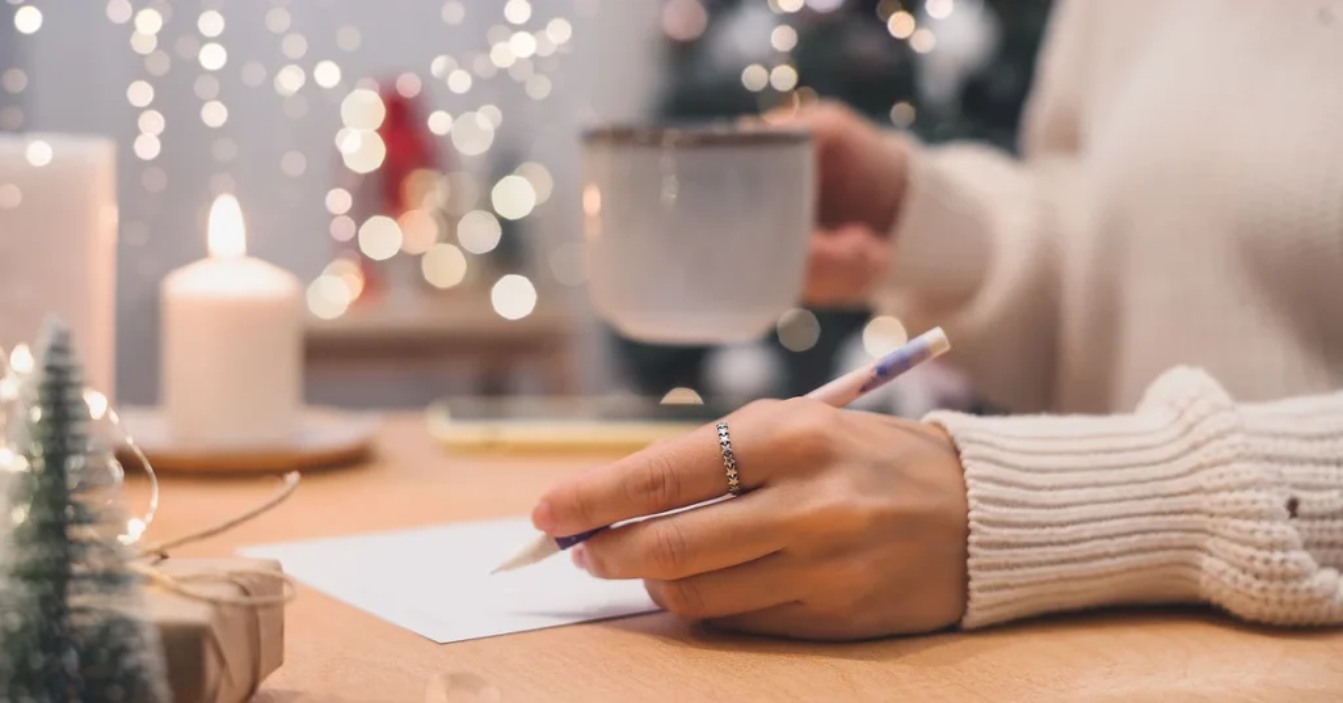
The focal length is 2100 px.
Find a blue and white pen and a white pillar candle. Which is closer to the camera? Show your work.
Blue and white pen: pixel (828, 395), depth ≈ 72.3 cm
White pillar candle: pixel (231, 345), depth ≈ 99.0 cm
Depths: 72.3 < 99.0
Closer to the camera: blue and white pen
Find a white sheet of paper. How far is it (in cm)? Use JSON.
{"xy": [454, 582], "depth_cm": 74.8}
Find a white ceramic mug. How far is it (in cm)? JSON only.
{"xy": [695, 228], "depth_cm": 84.5}
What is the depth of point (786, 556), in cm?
68.3
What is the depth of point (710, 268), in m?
0.853
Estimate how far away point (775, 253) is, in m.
0.861
